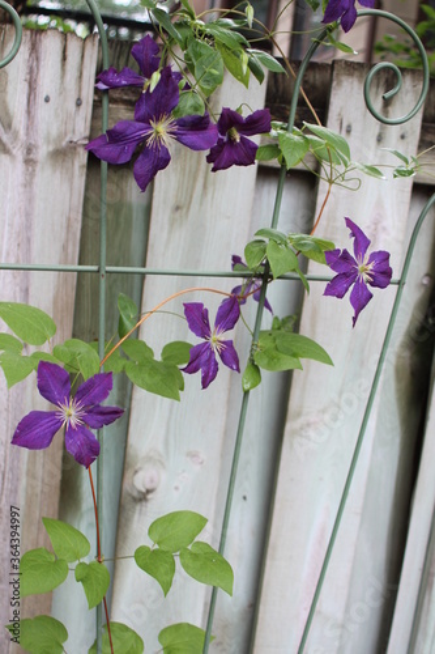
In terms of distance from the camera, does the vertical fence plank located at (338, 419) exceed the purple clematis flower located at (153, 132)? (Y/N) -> Y
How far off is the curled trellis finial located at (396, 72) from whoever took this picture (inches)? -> 48.7 inches
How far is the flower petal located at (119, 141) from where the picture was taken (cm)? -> 111.0 centimeters
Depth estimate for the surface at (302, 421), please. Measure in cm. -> 144.6 centimeters
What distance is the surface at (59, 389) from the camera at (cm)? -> 110.3 centimeters
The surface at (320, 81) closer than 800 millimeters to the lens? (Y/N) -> N
